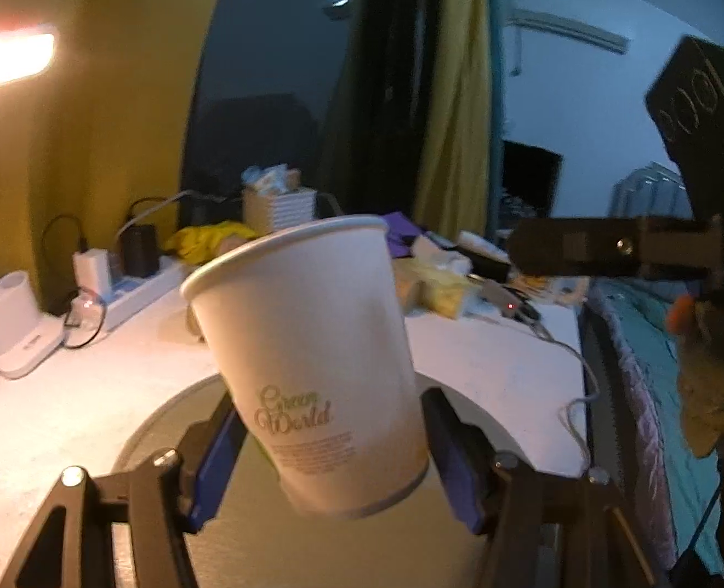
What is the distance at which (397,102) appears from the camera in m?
1.062

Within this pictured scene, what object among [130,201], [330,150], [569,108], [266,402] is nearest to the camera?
[266,402]

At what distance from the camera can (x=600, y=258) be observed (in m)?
0.081

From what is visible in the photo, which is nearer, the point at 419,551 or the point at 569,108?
the point at 419,551

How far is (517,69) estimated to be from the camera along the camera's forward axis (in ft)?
5.364

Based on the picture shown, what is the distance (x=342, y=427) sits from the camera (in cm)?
7.8

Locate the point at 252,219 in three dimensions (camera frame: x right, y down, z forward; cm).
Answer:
(-18.6, -13.0, 55.0)

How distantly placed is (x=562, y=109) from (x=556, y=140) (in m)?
0.226

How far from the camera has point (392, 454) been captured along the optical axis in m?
0.084

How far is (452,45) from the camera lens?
3.037 feet

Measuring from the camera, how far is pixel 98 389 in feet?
0.743

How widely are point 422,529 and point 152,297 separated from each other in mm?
407

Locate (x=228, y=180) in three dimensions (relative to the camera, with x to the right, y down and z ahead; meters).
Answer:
(-0.308, -0.273, 0.718)

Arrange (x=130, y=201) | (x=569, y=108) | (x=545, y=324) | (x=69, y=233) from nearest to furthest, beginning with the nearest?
(x=69, y=233)
(x=130, y=201)
(x=545, y=324)
(x=569, y=108)

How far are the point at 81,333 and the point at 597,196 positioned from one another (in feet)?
7.944

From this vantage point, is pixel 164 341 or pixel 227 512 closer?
pixel 227 512

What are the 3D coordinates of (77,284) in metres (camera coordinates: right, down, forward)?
(-0.363, -0.018, 0.318)

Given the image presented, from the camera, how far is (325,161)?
1191 millimetres

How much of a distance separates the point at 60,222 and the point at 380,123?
3.435ft

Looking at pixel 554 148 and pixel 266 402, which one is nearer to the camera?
pixel 266 402

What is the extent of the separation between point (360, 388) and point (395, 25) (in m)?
1.309

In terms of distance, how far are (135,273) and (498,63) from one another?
1.405 m

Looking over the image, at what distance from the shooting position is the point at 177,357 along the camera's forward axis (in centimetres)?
29.8
